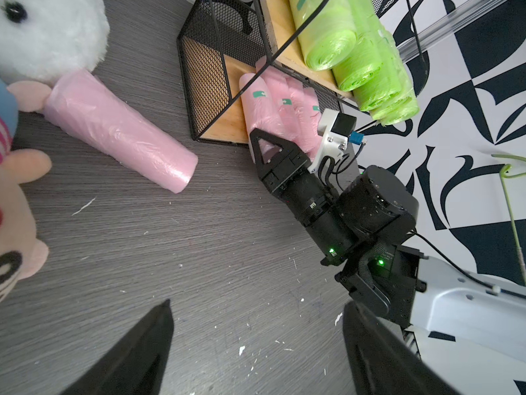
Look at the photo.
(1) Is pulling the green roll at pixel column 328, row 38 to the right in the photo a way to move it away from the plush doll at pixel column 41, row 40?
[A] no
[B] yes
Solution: B
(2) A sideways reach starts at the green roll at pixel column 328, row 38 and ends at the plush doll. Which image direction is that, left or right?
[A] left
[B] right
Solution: A
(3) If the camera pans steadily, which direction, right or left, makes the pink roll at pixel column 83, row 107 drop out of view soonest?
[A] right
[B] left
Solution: A
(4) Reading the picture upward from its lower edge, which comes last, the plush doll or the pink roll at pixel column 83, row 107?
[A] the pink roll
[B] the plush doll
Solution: B
